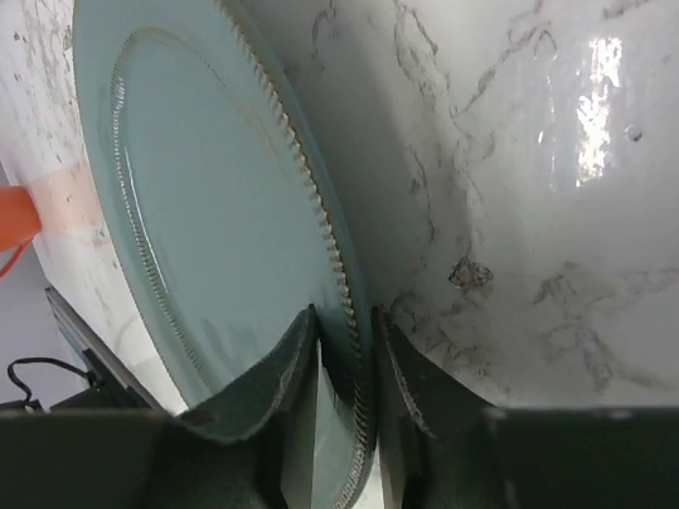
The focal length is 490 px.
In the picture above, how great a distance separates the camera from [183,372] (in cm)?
27.4

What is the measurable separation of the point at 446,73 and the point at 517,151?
2.3cm

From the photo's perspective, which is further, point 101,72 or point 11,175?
point 11,175

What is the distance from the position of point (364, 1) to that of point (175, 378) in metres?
0.23

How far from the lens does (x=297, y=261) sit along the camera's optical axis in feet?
0.51

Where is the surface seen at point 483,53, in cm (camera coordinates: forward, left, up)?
(9.7, -2.9, 4.0)

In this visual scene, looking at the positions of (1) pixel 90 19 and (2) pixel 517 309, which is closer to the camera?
(2) pixel 517 309

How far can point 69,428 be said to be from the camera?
0.04 metres

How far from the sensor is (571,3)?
0.08 m

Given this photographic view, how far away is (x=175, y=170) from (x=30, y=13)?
212 millimetres

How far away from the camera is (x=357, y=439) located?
0.14m

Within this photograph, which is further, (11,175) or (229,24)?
(11,175)

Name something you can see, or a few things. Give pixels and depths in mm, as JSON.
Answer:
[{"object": "plate", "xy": [207, 202], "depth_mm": 198}]

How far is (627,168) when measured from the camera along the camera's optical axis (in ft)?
0.27

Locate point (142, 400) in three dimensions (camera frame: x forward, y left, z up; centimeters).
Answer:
(48.8, 19.3, -14.3)

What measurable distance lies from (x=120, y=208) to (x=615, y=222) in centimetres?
24.5

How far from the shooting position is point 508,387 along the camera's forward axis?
0.12m

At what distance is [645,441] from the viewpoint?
0.107ft
